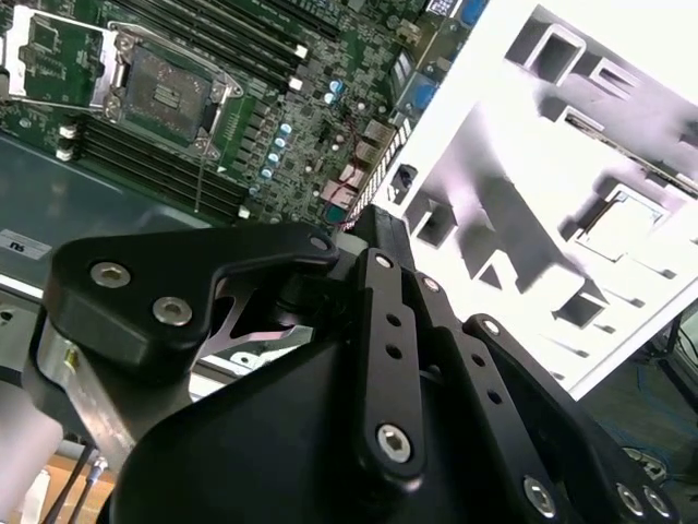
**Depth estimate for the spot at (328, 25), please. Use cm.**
30.0

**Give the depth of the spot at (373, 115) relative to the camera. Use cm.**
32.6

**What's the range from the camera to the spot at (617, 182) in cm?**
35.5

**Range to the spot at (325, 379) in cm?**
8.1

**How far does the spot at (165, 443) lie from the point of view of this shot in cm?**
5.7

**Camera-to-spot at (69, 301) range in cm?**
7.0

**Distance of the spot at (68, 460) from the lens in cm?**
56.2

